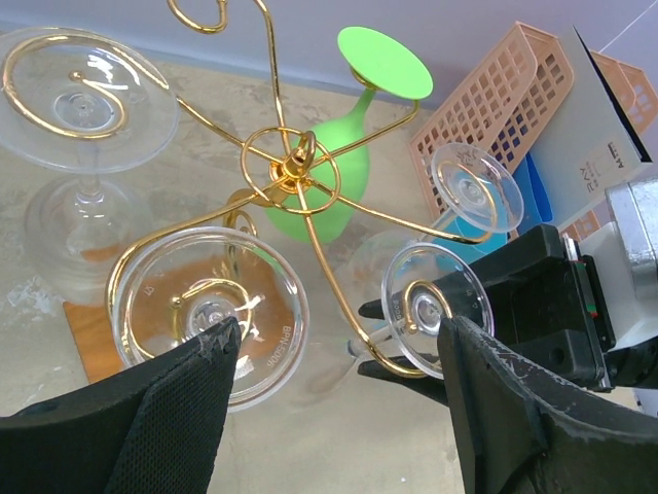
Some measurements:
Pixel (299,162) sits 0.234 meters from the camera.
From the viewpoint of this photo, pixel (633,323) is 0.183 meters away.
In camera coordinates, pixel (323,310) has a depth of 0.578 meters.
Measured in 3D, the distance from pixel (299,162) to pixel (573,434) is 0.195 meters.
